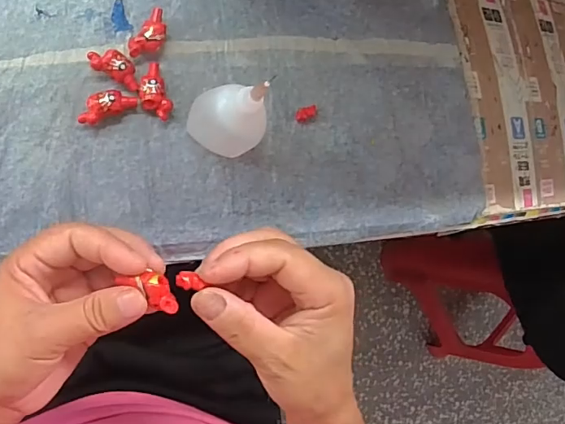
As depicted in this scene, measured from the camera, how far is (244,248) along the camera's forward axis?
0.816ft

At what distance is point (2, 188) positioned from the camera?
0.921 ft

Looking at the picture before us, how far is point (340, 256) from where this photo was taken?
1168 millimetres

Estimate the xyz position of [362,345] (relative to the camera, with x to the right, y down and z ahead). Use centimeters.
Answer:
(21.0, 30.9, 117.8)

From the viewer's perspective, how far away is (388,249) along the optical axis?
47.06 inches

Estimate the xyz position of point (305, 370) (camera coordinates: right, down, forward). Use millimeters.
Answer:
(16, 81, 258)

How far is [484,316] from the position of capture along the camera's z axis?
4.337ft

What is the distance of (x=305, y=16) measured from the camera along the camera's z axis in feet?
1.19

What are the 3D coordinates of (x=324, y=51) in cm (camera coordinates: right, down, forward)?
(3.8, -11.7, 36.6)

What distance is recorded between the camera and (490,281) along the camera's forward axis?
86.0 centimetres

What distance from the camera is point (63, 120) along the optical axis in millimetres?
298

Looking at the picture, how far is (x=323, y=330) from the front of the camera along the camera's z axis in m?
0.26
